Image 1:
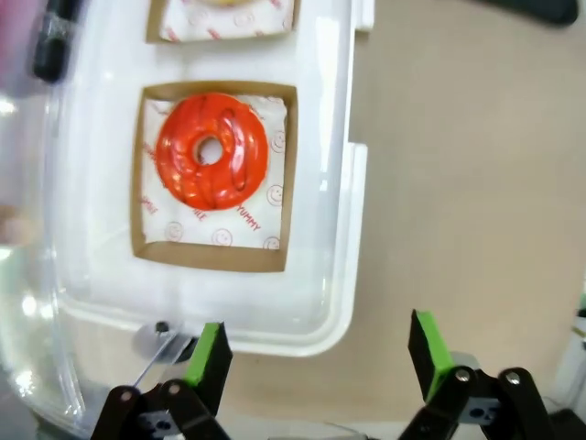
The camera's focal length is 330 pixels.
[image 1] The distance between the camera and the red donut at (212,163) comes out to twenty-four centimetres.
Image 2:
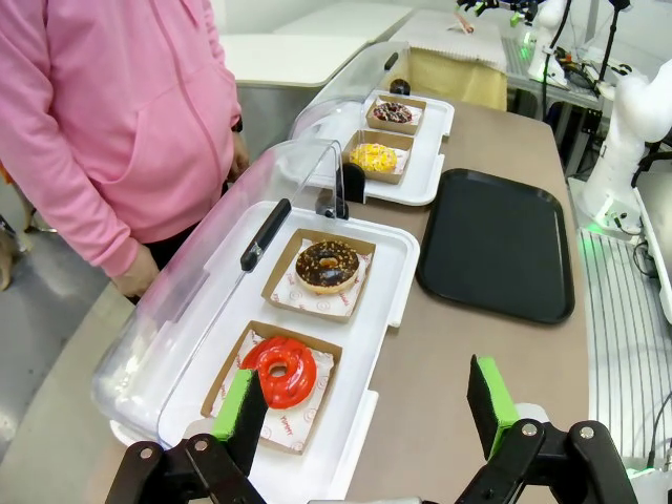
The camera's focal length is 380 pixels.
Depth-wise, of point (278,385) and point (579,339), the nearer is point (278,385).
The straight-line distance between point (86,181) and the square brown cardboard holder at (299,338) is thirty-nine centimetres.
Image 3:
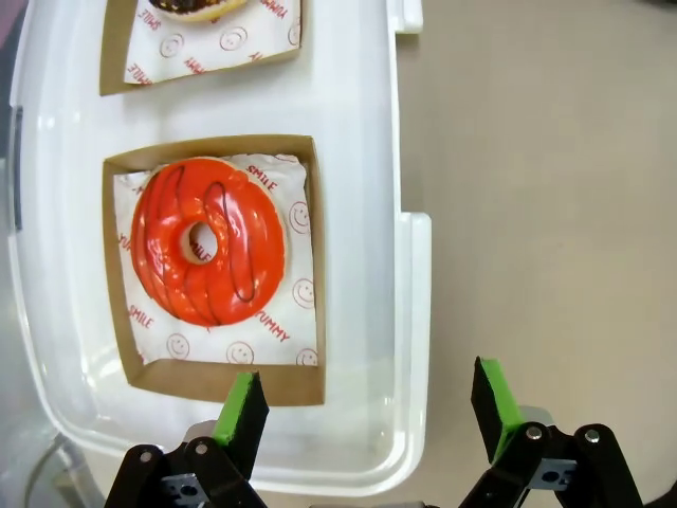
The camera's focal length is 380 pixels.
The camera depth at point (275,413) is twenty-four centimetres.
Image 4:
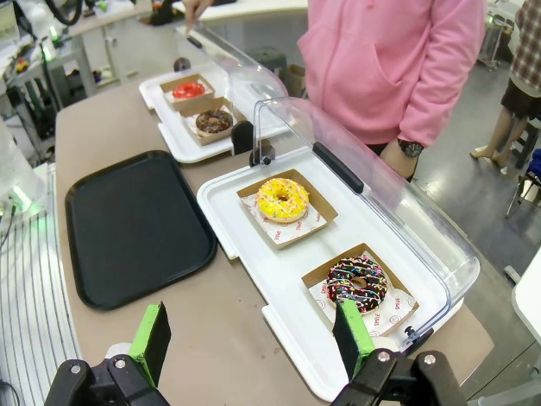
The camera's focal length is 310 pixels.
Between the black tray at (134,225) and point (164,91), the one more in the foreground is the black tray at (134,225).
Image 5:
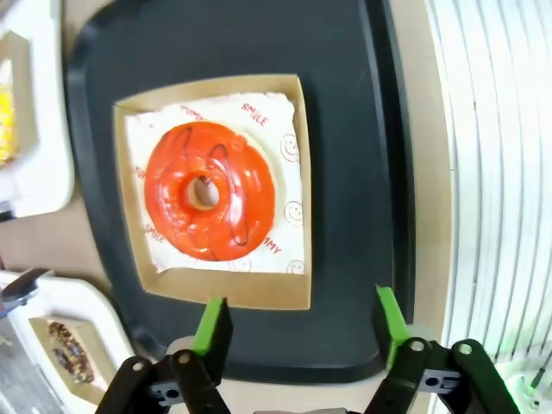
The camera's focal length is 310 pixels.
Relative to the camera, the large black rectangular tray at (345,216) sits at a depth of twenty-one centimetres.
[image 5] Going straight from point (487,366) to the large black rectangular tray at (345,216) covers fifteen centimetres.
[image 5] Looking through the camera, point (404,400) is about seven centimetres away.
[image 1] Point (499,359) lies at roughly twenty-nine centimetres from the camera.
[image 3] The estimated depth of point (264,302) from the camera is twenty centimetres.
